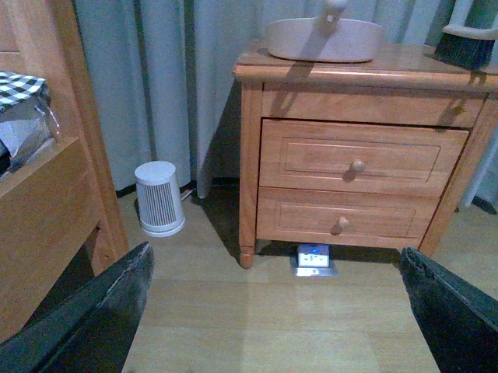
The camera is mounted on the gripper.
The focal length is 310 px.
How much is the width of the heater at pixel 159,198? In millimetres, please. Digits only.
Answer: 119
Give me the depth of the heater at pixel 159,198. In millimetres, please. Digits only.
Answer: 855
Give the true size of the heater at pixel 159,198 along its longest axis. In millimetres, please. Digits only.
Answer: 219
